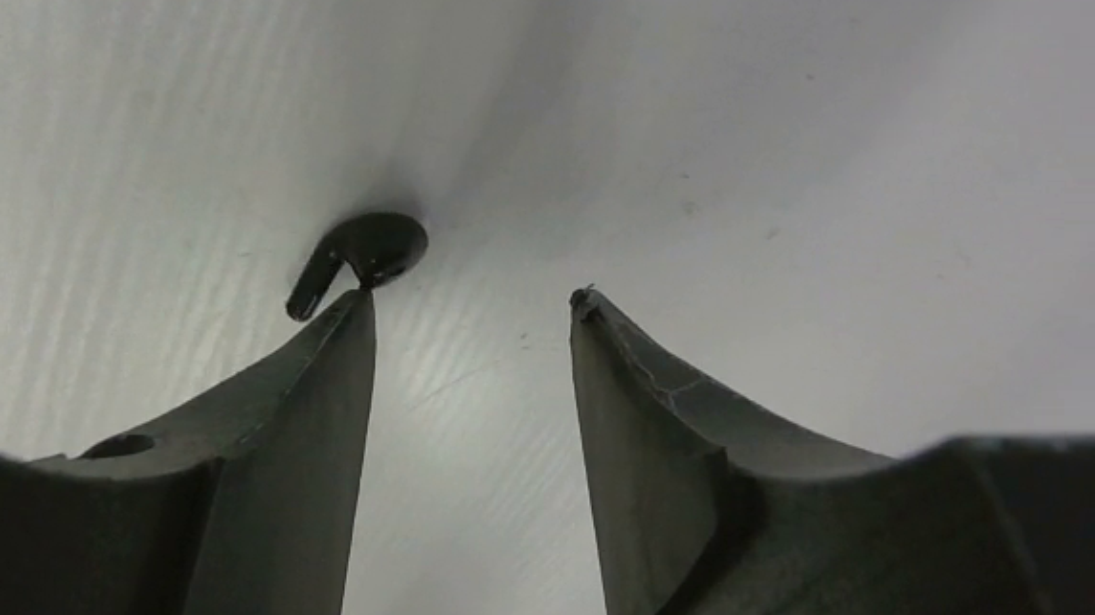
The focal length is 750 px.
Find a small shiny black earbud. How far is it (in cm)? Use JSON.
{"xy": [381, 246], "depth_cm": 14.4}
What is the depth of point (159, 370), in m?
0.16
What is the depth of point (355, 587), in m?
0.24
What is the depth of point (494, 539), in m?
0.24
